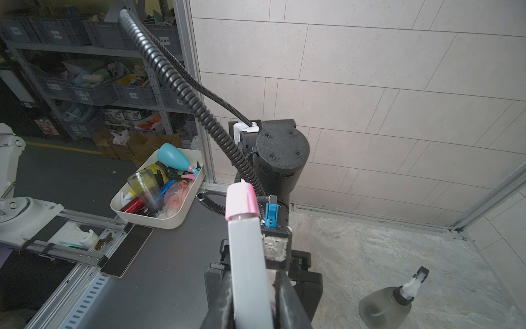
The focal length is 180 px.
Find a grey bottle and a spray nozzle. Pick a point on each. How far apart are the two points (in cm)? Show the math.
Grey bottle: pixel (384, 309), depth ≈ 43.8 cm
Spray nozzle: pixel (409, 288), depth ≈ 39.2 cm
Gap across the image ≈ 7.6 cm
Depth gap = 43.8 - 39.2 = 4.6 cm
Straight-line distance = √(gap across the image² + depth gap²) = √(7.6² + 4.6²) = 8.9 cm
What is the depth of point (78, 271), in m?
0.560
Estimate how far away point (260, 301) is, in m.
0.069
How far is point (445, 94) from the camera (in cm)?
48.7
